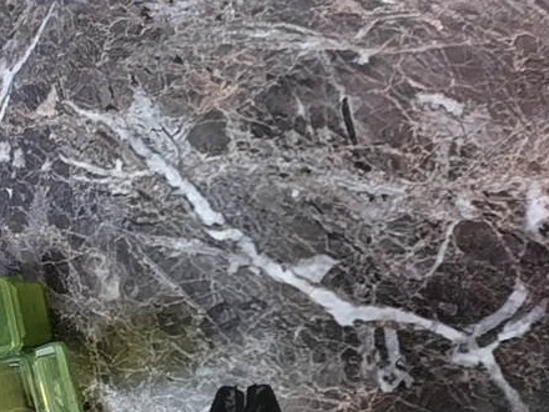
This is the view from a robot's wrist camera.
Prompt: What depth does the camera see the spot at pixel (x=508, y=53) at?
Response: 5.0 inches

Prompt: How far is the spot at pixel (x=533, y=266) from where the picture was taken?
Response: 4.6 inches

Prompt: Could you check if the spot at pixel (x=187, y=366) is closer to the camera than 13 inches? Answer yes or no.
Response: yes

